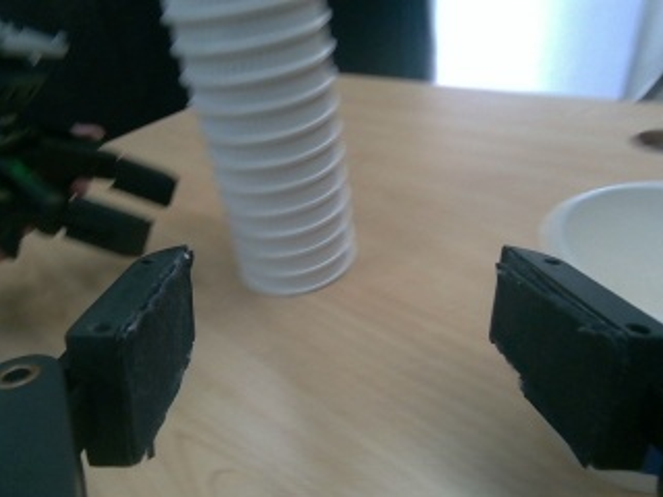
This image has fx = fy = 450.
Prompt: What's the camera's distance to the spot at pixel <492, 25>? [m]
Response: Approximately 1.655m.

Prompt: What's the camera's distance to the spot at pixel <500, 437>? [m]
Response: Approximately 0.194m.

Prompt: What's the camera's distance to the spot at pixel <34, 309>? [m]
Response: Approximately 0.303m.

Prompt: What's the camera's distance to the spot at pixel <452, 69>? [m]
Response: Approximately 1.833m.

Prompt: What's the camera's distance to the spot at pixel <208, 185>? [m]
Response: Approximately 0.431m.

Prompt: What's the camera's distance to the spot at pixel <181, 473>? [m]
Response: Approximately 0.195m.

